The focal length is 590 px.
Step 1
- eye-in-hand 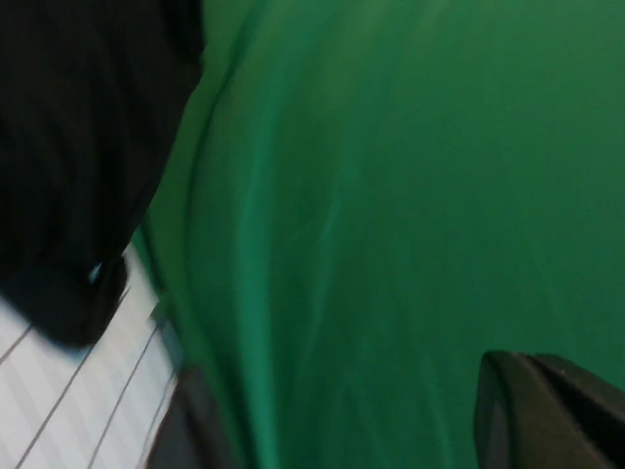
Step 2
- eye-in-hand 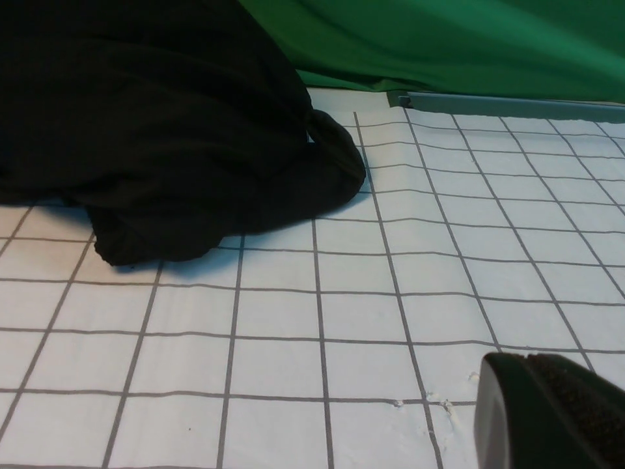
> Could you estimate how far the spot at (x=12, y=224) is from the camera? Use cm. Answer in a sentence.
Seen from the camera, the spot at (x=12, y=224) lies at a depth of 39.3 cm.
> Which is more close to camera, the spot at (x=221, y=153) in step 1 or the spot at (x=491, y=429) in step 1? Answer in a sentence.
Between the spot at (x=491, y=429) in step 1 and the spot at (x=221, y=153) in step 1, the nearer to the camera turns out to be the spot at (x=491, y=429) in step 1.
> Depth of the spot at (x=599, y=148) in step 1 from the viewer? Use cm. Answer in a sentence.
The distance between the lens and the spot at (x=599, y=148) in step 1 is 48.4 cm.
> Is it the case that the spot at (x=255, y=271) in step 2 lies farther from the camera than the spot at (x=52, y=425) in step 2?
yes
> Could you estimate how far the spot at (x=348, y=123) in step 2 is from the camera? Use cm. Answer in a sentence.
From the lens, the spot at (x=348, y=123) in step 2 is about 55.8 cm away.
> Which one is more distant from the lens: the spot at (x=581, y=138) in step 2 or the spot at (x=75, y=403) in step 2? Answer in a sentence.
Looking at the spot at (x=581, y=138) in step 2 and the spot at (x=75, y=403) in step 2, the one further back is the spot at (x=581, y=138) in step 2.
